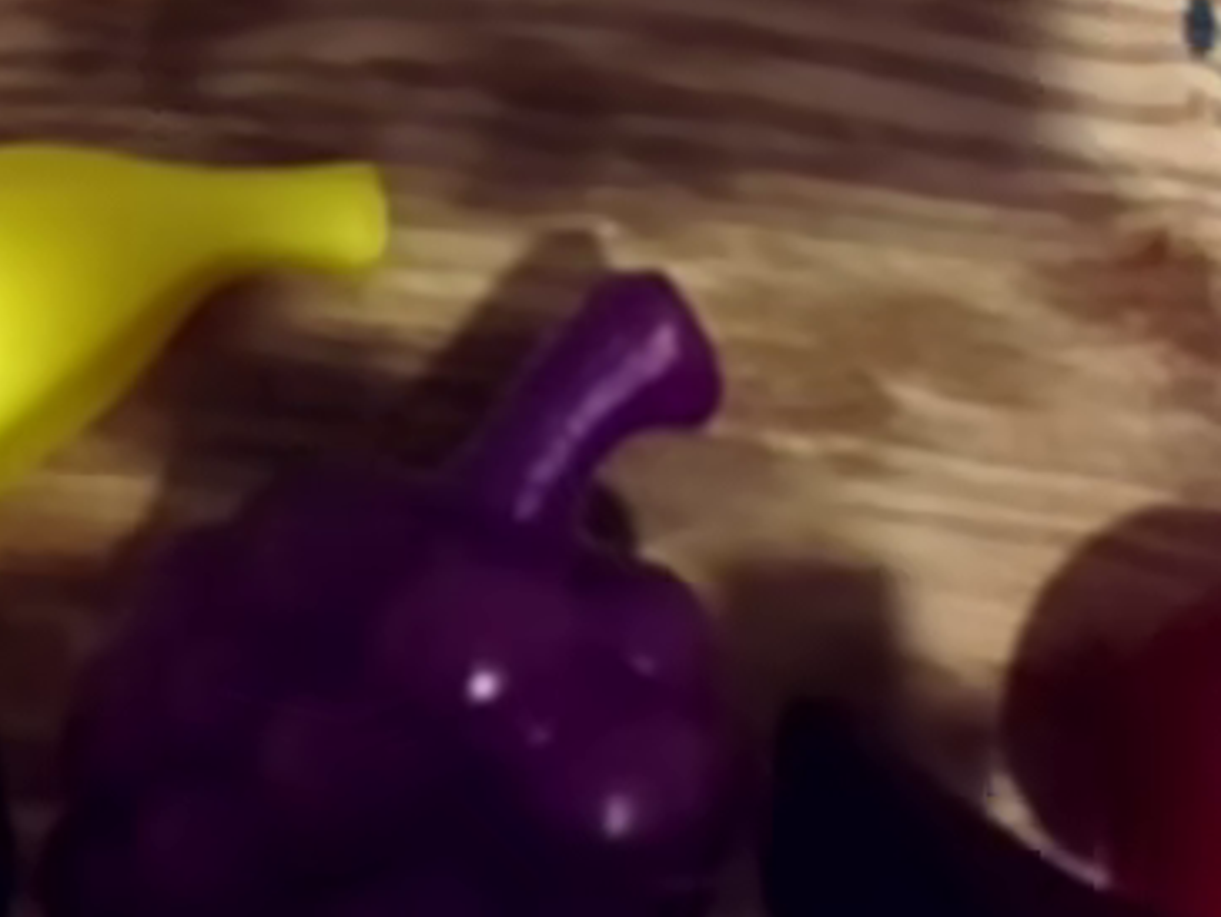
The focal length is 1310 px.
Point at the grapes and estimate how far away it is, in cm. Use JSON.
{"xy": [433, 637], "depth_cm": 9.7}
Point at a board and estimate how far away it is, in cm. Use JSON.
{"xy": [677, 38], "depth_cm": 13.5}
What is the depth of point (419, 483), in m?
0.107
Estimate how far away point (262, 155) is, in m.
0.140
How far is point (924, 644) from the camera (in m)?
0.143
